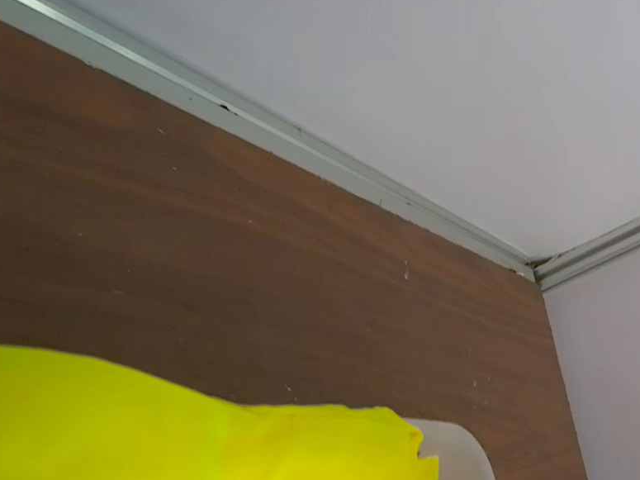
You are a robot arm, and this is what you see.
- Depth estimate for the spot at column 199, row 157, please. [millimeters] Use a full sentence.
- From the viewpoint of this photo, the spot at column 199, row 157 is 436 mm away.
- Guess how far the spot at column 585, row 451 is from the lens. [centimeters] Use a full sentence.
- Relative to the camera, the spot at column 585, row 451 sits at a depth of 64.2 cm.
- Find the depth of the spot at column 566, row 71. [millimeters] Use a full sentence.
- From the viewpoint of this photo, the spot at column 566, row 71 is 452 mm away.
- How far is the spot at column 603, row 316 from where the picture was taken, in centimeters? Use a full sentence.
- From where the picture was taken, the spot at column 603, row 316 is about 67.0 cm away.
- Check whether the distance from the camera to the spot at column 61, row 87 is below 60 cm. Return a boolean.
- True
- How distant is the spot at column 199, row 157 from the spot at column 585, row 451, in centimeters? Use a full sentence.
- The spot at column 585, row 451 and the spot at column 199, row 157 are 55.7 cm apart.
